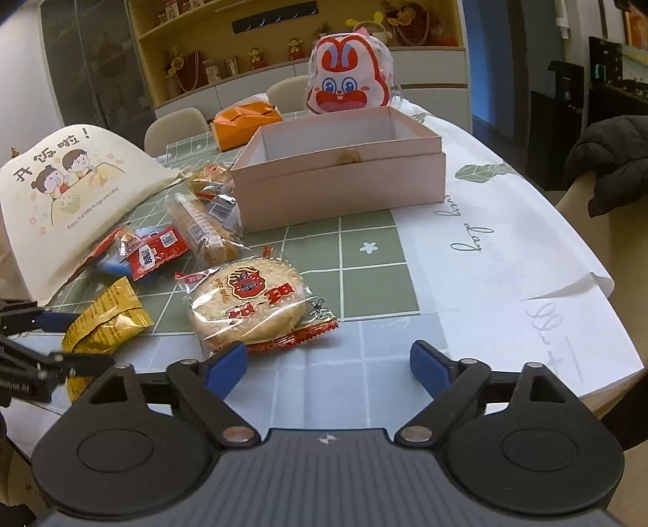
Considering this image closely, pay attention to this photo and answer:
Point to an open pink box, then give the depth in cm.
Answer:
(344, 178), 26.7 cm

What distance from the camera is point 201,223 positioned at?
0.264 meters

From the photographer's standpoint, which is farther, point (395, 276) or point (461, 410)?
point (395, 276)

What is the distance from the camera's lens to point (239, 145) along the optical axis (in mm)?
618

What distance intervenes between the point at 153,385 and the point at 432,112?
63.05 inches

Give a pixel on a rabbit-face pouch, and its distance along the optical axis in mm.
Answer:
(350, 81), 550 mm

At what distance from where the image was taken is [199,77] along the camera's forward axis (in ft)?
4.596

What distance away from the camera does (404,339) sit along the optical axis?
0.565 feet

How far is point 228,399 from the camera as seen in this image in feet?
0.520

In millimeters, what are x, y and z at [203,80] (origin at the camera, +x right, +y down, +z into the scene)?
(-738, -1141, 1407)

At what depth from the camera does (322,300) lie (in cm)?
20.8

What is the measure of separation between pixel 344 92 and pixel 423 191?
43.1 cm

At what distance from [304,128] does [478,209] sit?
0.909 feet

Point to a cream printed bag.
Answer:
(69, 195)

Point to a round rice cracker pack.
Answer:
(247,308)

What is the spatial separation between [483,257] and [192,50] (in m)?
1.979

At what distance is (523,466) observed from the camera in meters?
0.039

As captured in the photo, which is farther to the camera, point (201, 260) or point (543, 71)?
point (543, 71)

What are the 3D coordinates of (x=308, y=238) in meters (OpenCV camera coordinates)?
(-0.018, -0.031, 0.269)

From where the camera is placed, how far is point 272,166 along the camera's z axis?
10.12 inches

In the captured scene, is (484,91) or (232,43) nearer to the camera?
(232,43)

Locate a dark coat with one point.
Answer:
[608, 162]
